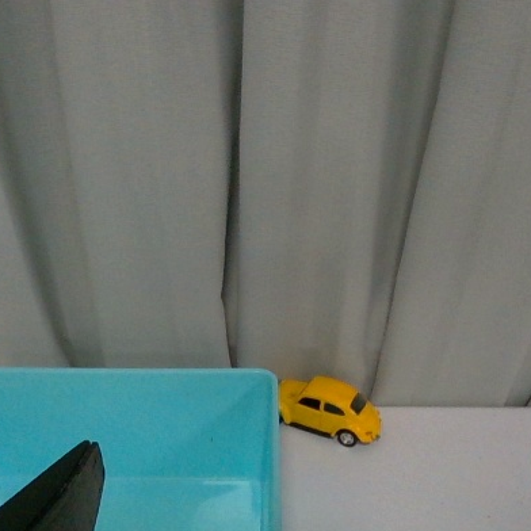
What is the separation between the fingertips and the toy at (331, 412)? Round it.
My estimate: 36 cm.
